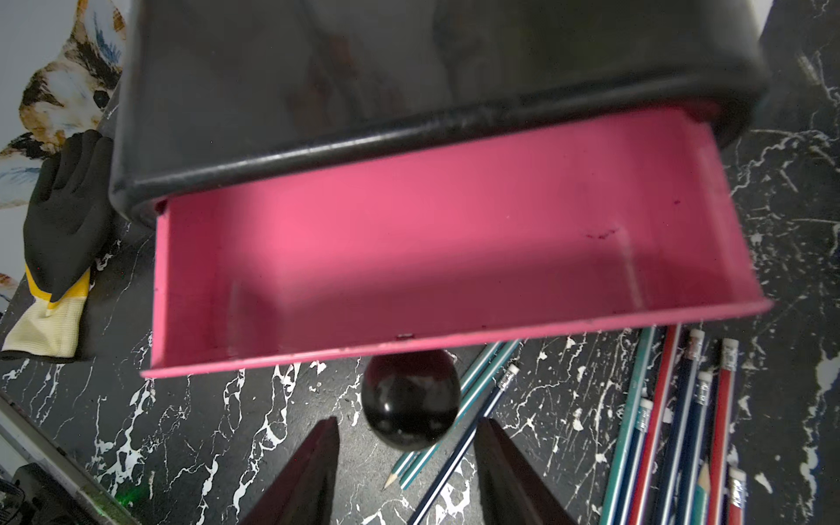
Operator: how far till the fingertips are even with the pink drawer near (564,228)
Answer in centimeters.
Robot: Only counting the approach direction, the pink drawer is forward of the fingertip plane by 3.8 cm.
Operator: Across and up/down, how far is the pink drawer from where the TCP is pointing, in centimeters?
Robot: The horizontal and vertical correction to target the pink drawer is 5.5 cm to the right and 5.2 cm up.
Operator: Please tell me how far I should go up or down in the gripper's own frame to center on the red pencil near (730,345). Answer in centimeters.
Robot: The up/down move of the end effector in its own frame that lines it up with the red pencil near (730,345) is 4.2 cm down.
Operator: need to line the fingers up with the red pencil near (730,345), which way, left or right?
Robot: To bring the tool in line with the red pencil near (730,345), nudge it right.
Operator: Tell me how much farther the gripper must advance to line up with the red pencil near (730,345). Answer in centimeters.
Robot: Moving straight along its axis, the tool tip reaches the level of the red pencil near (730,345) after 9.0 cm.
